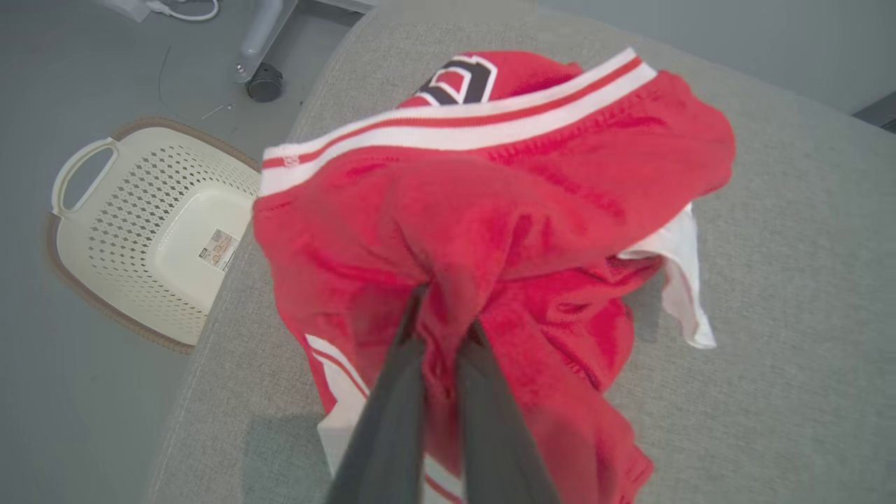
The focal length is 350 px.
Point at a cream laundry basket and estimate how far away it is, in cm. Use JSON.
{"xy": [141, 242], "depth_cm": 52.3}
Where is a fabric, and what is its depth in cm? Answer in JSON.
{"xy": [760, 417], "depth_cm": 17.7}
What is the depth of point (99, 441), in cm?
50.2
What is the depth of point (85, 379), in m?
0.516
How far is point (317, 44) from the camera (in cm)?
66.2
